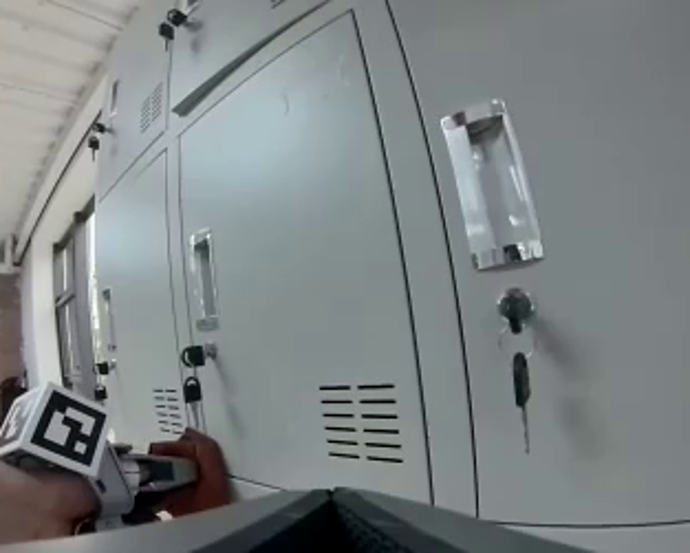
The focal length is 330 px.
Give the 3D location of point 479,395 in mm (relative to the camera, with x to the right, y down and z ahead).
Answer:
(84, 72, 191)

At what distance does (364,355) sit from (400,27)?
0.850 ft

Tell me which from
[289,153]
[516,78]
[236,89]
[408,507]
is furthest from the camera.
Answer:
[236,89]

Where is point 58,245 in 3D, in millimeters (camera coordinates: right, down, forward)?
(-3383, -480, 3239)

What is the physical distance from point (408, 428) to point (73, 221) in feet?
13.157

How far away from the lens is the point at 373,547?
0.233ft

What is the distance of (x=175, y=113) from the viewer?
1.347 ft

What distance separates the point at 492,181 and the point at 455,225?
0.036 meters

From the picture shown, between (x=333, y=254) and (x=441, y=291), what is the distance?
0.088m

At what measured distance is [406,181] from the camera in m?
0.229

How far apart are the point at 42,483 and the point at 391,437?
0.268 metres

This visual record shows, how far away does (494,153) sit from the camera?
0.199 m

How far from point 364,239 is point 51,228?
168.80 inches

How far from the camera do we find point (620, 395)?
148 mm

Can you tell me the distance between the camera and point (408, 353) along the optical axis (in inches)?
8.59

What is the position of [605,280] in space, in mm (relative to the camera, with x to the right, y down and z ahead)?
(144, -2, 161)

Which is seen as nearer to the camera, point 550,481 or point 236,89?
point 550,481

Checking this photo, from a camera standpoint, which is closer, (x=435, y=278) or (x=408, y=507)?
(x=408, y=507)

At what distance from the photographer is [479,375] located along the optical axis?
0.631 ft

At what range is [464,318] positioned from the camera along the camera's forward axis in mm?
201

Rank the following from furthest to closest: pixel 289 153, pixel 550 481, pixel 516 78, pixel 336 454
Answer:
1. pixel 289 153
2. pixel 336 454
3. pixel 516 78
4. pixel 550 481

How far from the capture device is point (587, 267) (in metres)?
0.167

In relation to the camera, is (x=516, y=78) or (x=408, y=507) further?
(x=516, y=78)
